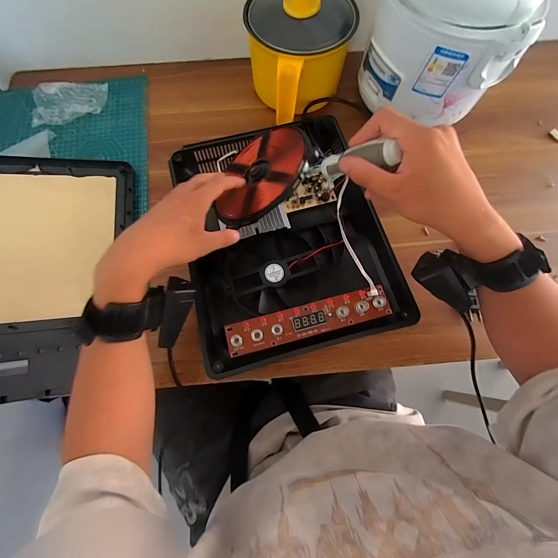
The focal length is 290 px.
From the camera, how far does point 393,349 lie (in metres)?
0.414

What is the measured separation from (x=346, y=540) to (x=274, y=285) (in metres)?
0.251

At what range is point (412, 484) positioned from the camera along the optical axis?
0.284 meters

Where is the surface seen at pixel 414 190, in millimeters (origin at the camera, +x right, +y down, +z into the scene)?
(115, -77, 244)

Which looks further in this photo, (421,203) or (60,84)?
(60,84)

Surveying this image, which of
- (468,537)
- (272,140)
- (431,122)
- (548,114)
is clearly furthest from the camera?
(548,114)

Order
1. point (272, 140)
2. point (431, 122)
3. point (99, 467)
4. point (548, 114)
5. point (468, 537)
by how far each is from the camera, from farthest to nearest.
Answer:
point (548, 114)
point (431, 122)
point (272, 140)
point (99, 467)
point (468, 537)

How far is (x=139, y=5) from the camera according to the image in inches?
21.03

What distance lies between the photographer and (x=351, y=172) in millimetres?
261

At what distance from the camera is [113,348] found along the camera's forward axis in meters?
0.276

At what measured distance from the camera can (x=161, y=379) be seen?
0.406 m

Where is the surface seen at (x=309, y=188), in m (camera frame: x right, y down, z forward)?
(0.048, -0.145, 0.449)

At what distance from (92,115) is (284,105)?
355 millimetres

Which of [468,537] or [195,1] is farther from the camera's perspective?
[195,1]

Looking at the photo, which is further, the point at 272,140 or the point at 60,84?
the point at 60,84

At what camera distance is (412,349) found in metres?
0.416

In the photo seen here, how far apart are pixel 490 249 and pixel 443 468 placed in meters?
0.234

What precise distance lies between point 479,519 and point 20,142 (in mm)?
786

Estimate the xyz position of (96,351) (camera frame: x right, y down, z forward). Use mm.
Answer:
(-169, 66, 267)

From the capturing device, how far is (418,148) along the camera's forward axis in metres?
0.227

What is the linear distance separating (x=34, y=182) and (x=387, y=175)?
1.653ft

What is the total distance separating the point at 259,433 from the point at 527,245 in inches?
17.07

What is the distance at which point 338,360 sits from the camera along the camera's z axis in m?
0.401
